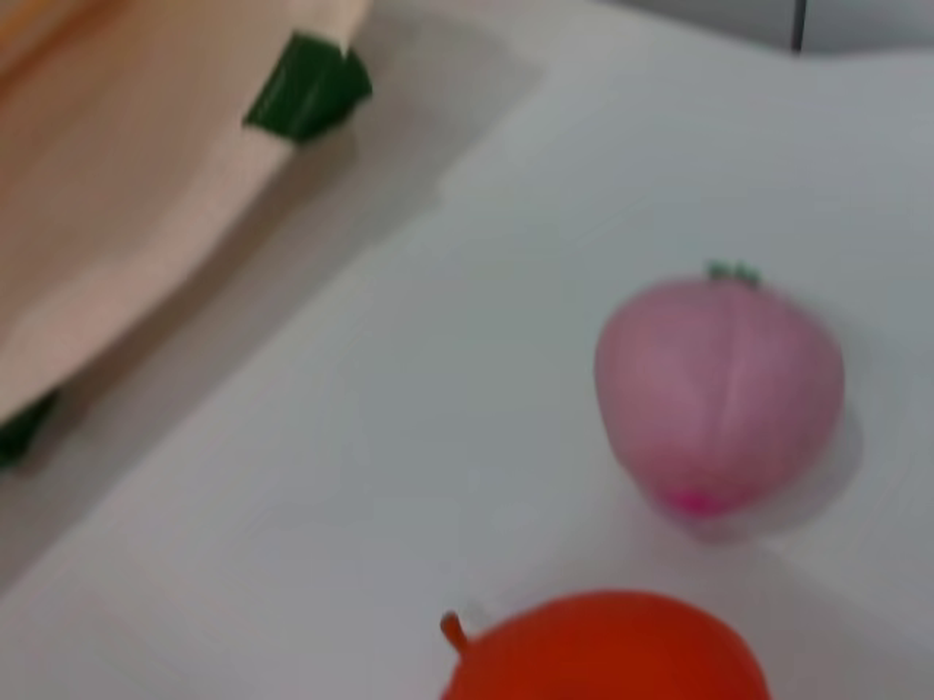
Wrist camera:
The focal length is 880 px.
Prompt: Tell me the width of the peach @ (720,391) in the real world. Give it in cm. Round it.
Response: 6

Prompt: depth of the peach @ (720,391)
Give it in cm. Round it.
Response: 22

